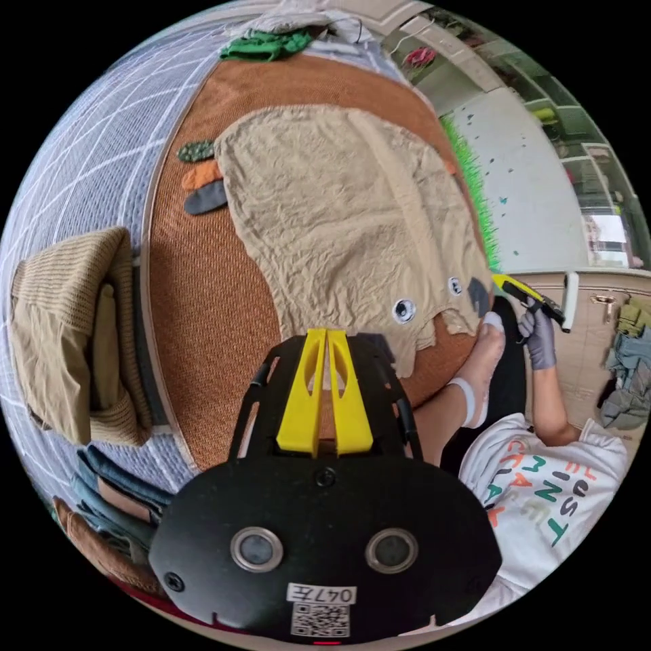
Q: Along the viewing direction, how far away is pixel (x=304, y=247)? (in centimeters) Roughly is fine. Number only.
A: 42
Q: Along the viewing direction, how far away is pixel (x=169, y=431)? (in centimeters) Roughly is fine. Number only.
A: 33
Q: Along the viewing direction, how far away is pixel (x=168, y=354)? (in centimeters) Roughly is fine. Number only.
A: 33
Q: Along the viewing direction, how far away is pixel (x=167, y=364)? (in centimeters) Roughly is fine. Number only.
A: 33
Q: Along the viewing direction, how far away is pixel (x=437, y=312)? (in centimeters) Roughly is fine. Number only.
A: 52
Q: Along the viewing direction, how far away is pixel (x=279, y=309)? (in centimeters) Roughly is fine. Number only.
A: 41
